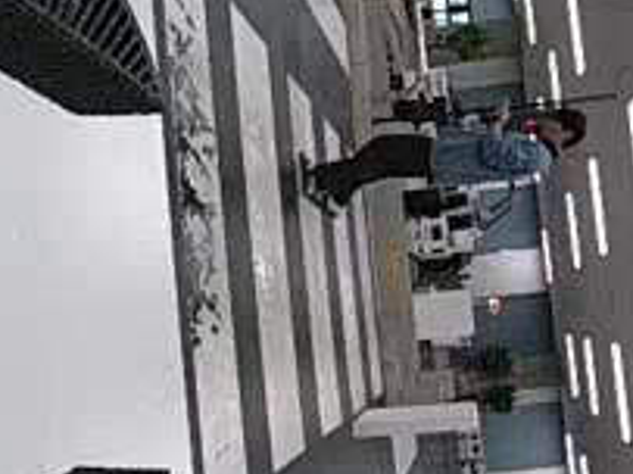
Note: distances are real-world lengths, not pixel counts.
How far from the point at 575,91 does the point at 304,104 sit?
5775 mm

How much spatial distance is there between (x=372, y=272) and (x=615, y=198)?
303.2 cm

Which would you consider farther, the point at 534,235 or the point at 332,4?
the point at 534,235

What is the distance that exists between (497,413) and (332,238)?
8612 millimetres

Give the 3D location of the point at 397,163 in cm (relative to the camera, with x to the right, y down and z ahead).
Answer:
(54.6, -47.9, 448.7)

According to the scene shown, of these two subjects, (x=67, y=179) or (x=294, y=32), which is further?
(x=294, y=32)

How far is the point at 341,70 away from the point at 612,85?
297.1 centimetres

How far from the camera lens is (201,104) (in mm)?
2867

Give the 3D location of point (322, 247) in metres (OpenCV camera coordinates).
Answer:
(0.056, 0.079, 4.602)

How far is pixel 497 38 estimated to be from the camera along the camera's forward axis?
11.29m

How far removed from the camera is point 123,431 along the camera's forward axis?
0.54 metres

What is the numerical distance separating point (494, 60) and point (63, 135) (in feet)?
38.19

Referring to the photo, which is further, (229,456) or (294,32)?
(294,32)

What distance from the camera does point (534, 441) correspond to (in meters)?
11.92

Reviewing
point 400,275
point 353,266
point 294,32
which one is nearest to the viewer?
point 294,32

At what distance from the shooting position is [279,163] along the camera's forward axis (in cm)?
384.7

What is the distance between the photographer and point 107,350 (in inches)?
21.10

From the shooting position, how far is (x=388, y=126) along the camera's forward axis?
268.36 inches

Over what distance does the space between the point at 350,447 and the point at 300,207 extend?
175.7 cm

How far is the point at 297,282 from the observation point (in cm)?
390.8

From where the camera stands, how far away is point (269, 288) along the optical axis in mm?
3381

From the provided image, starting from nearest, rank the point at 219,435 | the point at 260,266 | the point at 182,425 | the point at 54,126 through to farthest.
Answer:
1. the point at 54,126
2. the point at 182,425
3. the point at 219,435
4. the point at 260,266

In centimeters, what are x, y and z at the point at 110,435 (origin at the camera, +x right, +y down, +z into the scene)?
(-15.2, 14.9, 52.1)
